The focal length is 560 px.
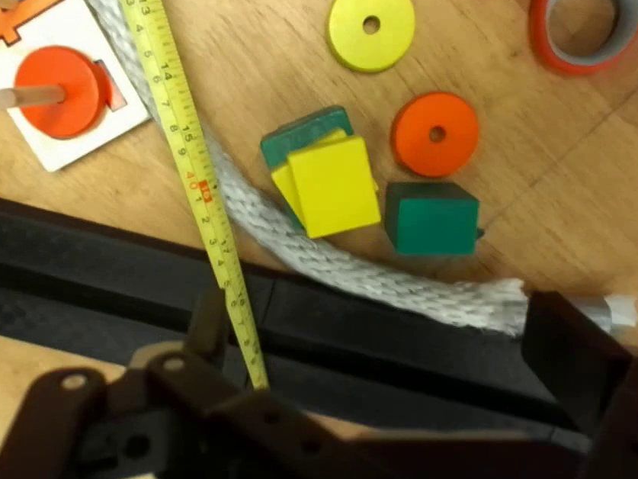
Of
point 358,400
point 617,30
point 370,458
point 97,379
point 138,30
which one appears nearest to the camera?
point 370,458

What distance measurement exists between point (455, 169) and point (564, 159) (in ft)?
0.17

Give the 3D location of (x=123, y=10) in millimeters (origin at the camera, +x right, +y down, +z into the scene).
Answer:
(-76, -90, 212)

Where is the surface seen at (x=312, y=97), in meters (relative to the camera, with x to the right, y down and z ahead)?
(-0.003, -0.063, 0.249)

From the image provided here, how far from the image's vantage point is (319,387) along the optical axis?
27.6 centimetres

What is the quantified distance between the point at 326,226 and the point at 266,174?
0.05 meters

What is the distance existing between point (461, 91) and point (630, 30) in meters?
0.07

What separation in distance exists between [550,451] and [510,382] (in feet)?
0.64

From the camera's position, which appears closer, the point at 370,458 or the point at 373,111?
the point at 370,458

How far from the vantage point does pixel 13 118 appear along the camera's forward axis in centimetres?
24.5

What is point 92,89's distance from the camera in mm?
223

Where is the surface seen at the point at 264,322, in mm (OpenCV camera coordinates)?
(-26, 39, 264)

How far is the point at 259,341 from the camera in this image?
0.27 metres

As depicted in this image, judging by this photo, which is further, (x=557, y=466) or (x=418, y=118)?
(x=418, y=118)

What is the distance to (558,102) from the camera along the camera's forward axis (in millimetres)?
256

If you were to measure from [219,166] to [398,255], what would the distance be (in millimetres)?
96

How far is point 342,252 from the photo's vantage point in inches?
10.29

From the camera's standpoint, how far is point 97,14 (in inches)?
8.88

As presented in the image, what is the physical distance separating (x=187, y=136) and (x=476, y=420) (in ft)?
0.65

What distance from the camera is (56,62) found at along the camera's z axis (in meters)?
0.22

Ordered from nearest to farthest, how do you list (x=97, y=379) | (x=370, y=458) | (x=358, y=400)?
(x=370, y=458), (x=97, y=379), (x=358, y=400)

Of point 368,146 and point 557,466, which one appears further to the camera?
point 368,146

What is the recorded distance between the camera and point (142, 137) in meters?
0.25
